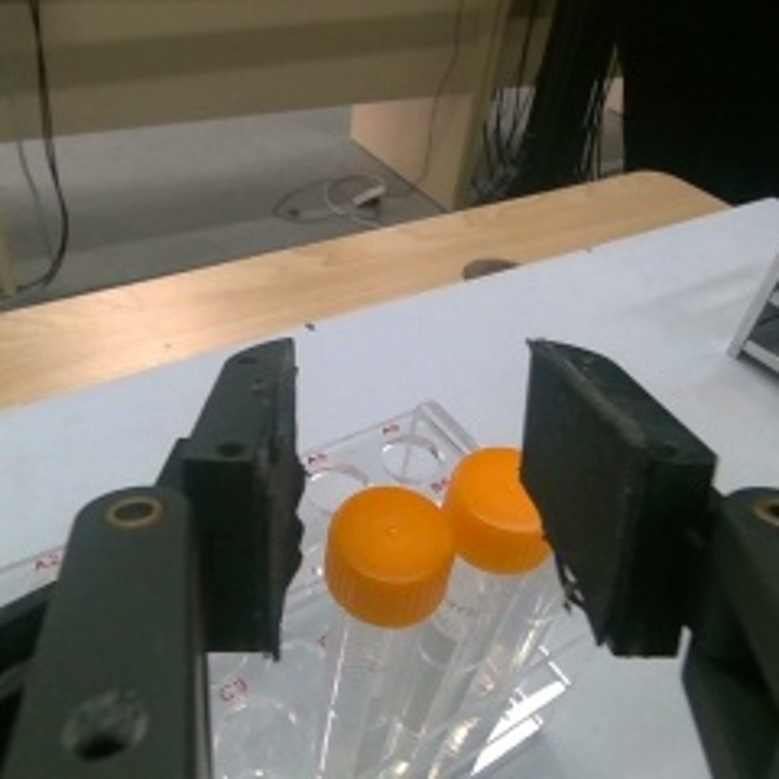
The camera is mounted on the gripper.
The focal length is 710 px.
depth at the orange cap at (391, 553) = 11.0 centimeters
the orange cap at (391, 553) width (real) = 2.0 centimeters
